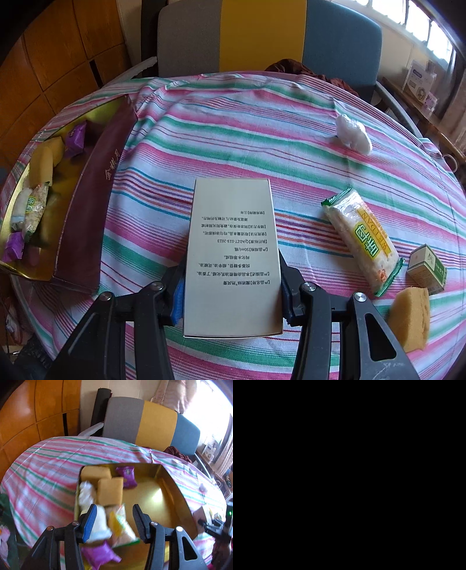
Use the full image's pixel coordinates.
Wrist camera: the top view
### What gripper opening do I need for the tall cream cardboard carton seen at [233, 227]? Report lengths in centimetres. No need to be exact.
5 centimetres

### how far away is the gold-lined open gift box seen at [96, 190] from the camera in this shot
Report lengths in centimetres. No need to be exact.
14 centimetres

### What depth does the camera see the crumpled white wad seen at [354, 133] at? Report lengths in centimetres. No need to be exact.
18 centimetres

### What distance is the tall cream cardboard carton seen at [233, 227] from the camera at? Report lengths in centimetres. No need to be exact.
10 centimetres

